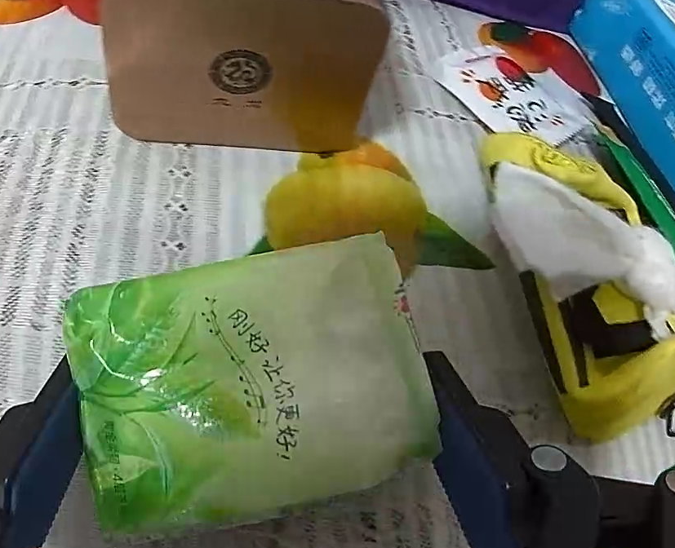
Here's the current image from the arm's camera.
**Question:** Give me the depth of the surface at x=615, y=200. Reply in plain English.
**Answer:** In this image, the depth of the surface at x=615, y=200 is roughly 17.2cm.

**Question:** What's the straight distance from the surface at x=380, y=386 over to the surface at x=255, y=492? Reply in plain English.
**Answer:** The real-world distance between the surface at x=380, y=386 and the surface at x=255, y=492 is approximately 3.1cm.

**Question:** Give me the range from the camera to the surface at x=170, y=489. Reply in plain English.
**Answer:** In camera coordinates, the surface at x=170, y=489 has a depth of 8.4cm.

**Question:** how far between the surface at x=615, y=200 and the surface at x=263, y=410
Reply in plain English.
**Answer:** The segment joining the surface at x=615, y=200 and the surface at x=263, y=410 has a length of 15.5cm.

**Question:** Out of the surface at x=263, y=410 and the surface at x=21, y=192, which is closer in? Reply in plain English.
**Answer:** In this photo, of the surface at x=263, y=410 and the surface at x=21, y=192, the one closer to the camera is the surface at x=263, y=410.

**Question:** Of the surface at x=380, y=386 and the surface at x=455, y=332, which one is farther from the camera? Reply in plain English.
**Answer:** When the surface at x=455, y=332 and the surface at x=380, y=386 are compared by camera distance, the farther is the surface at x=455, y=332.

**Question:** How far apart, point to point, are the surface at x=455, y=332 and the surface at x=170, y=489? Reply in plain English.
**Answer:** Going straight from the surface at x=455, y=332 to the surface at x=170, y=489 covers 9.6cm.

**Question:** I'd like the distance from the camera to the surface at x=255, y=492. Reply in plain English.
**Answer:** Measured from the camera, the surface at x=255, y=492 is 8.6cm away.

